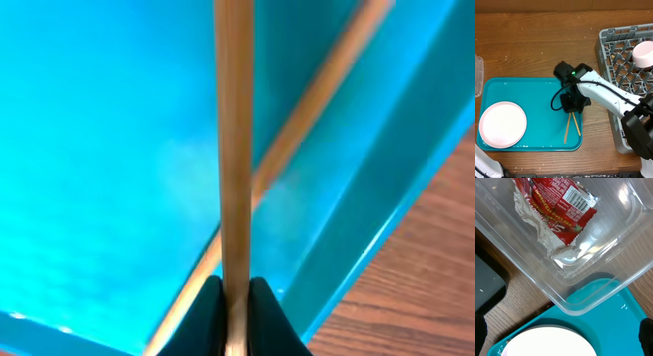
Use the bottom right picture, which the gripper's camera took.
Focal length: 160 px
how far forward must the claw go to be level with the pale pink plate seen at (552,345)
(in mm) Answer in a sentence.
The remaining forward travel before the fingers are even with the pale pink plate seen at (552,345) is 140 millimetres.

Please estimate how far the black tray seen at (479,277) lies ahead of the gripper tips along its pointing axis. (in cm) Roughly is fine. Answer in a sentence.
Along where the gripper points, the separation between its tips and the black tray seen at (479,277) is 16 centimetres.

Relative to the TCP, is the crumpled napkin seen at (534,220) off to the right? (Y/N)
N

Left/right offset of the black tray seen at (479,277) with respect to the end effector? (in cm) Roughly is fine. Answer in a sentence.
To be in line with the black tray seen at (479,277), the fingertips should slide 14 centimetres left.

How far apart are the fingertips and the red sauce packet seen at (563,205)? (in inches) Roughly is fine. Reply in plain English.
Straight-line range from the fingertips to the red sauce packet seen at (563,205): 5 inches.

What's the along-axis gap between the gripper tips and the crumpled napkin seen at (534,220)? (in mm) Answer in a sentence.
Along where the gripper points, the separation between its tips and the crumpled napkin seen at (534,220) is 152 millimetres.

